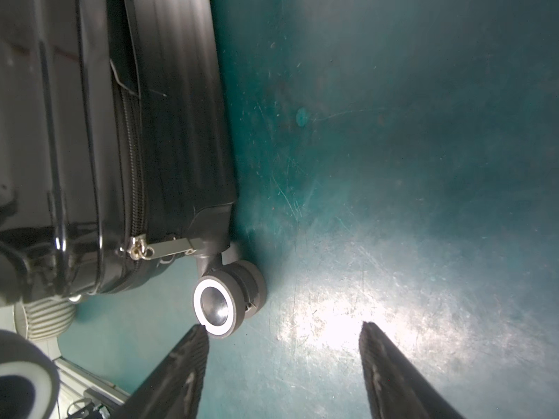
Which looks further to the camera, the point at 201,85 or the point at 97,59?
the point at 201,85

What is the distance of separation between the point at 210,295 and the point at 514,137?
0.243m

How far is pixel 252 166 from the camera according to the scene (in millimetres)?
239

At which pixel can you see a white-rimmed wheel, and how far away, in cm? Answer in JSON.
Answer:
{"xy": [215, 304], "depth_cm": 21.3}

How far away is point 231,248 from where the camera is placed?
0.855ft

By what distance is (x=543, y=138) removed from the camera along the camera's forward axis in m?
0.137

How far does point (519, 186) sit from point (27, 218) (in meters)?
0.277

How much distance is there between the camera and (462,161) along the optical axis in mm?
155

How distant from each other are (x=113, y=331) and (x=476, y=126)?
0.556 m

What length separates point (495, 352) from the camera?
6.03 inches

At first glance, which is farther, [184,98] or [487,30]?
[184,98]

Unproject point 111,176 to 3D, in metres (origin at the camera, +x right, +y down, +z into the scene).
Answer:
(-0.106, -0.019, 0.145)

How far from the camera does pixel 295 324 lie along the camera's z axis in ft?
0.741

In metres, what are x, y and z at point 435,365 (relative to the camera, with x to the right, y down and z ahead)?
(0.110, 0.103, 0.170)

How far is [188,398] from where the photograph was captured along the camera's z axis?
0.082m

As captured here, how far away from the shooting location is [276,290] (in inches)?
9.24

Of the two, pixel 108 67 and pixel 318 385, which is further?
pixel 318 385

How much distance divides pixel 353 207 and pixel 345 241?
0.027m
